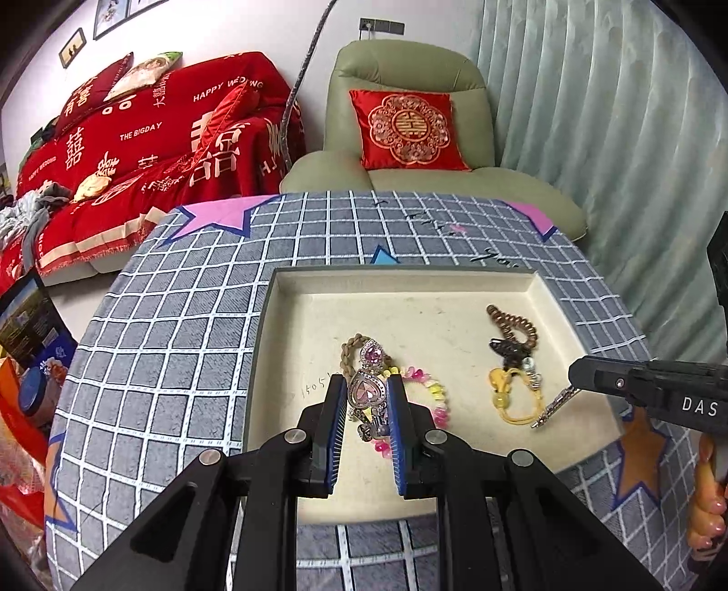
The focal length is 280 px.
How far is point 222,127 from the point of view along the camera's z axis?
2.390 ft

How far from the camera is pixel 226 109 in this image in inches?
28.27

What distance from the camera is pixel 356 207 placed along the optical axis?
1.395 ft

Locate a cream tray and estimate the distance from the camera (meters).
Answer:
[410, 277], 0.278 meters

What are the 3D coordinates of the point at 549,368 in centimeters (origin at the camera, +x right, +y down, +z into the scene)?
(17.9, 5.6, 23.1)

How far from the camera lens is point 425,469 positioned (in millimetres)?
70

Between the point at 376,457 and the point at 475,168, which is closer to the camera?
the point at 376,457

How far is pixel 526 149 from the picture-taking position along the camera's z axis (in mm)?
962

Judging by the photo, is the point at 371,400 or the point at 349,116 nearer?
the point at 371,400

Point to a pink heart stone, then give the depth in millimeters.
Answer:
(366,393), 129 millimeters

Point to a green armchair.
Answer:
(409, 67)

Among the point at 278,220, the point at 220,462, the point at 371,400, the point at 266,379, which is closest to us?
the point at 220,462

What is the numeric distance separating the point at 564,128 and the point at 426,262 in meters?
1.019

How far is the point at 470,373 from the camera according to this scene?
8.83 inches

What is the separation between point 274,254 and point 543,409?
33.3 cm

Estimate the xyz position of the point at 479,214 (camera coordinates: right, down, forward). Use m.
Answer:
(0.198, -0.171, 0.448)

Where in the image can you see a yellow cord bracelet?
(512, 400)

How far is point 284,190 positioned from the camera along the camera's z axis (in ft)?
2.064

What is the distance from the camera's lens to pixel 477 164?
104.9cm

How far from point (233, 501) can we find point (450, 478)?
2.51 inches

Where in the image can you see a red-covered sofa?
(137,150)

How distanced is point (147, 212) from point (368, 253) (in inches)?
36.12
